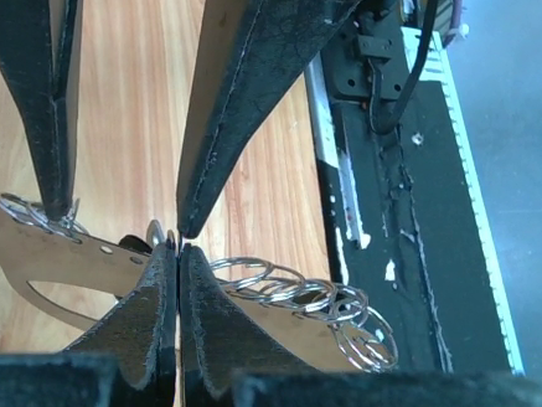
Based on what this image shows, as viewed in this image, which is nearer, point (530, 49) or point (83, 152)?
point (83, 152)

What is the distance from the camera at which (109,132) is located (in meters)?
0.32

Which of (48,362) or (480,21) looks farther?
(480,21)

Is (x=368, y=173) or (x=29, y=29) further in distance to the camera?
(x=368, y=173)

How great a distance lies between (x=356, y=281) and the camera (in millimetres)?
365

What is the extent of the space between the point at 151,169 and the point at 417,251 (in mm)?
193

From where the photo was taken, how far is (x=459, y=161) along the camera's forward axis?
43.2 cm

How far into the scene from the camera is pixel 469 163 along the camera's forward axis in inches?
17.20

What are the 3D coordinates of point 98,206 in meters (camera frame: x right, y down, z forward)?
(-0.102, 0.002, 0.306)

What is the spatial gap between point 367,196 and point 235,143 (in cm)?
27.9

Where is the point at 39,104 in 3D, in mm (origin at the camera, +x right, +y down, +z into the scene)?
(-48, -20, 105)

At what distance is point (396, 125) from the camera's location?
1.342 ft

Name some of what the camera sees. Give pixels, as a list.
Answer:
- keyring [37,215]

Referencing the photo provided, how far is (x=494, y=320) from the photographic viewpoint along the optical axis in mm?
398

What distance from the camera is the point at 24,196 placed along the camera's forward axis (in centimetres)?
28.9

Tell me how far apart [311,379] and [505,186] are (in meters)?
0.45

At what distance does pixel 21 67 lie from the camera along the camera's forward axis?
97 mm

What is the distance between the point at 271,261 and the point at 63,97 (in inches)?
9.74
